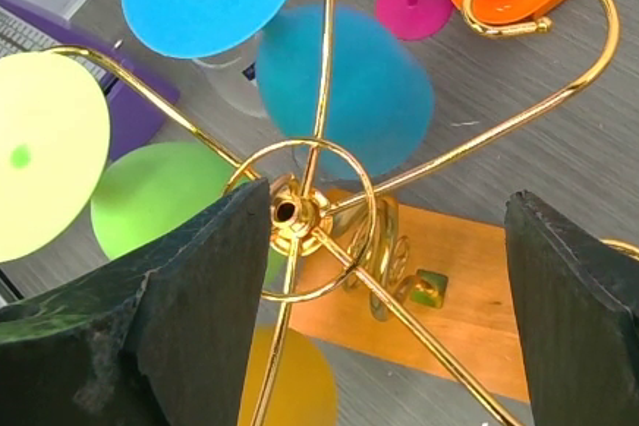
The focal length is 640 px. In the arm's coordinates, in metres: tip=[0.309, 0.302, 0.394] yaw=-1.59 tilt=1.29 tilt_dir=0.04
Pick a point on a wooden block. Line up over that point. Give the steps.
Wooden block: pixel (453, 245)
Where the gripper would land: (494, 340)
Offset right in the picture ≈ -0.027 m
Offset up in the picture ≈ 0.071 m
Picture right, in the arm's axes = (cos(yaw), sin(yaw)) = (cos(-1.59), sin(-1.59)) = (-0.019, -1.000)
Picture up, in the arm's axes = (-sin(yaw), cos(yaw)) = (1.000, -0.019)
Move = offset right × picture right + offset up × picture up = -0.027 × (-0.019, -1.000) + 0.071 × (1.000, -0.019) = (0.072, 0.026) m
Goal = tip + move = (0.309, 0.302) + (0.072, 0.026) = (0.381, 0.328) m
Distance to move = √(0.072² + 0.026²) = 0.077 m
Lined up before moving (within 0.02 m)? 0.077 ≥ 0.02, so no
